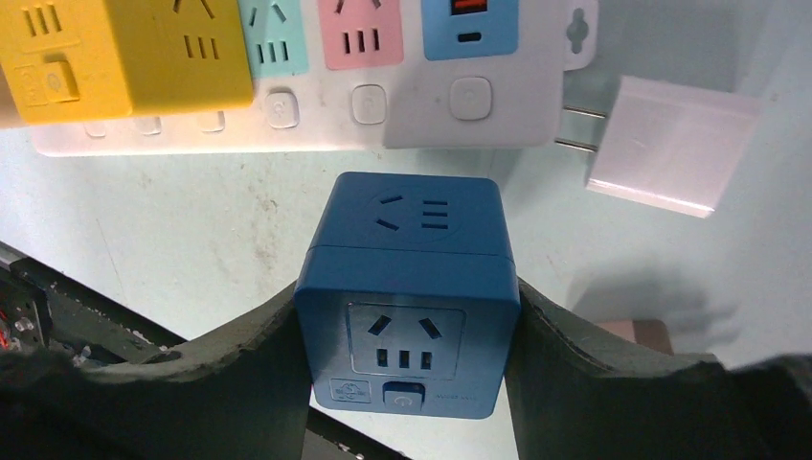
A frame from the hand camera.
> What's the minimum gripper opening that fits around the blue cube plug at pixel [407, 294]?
5.5 centimeters
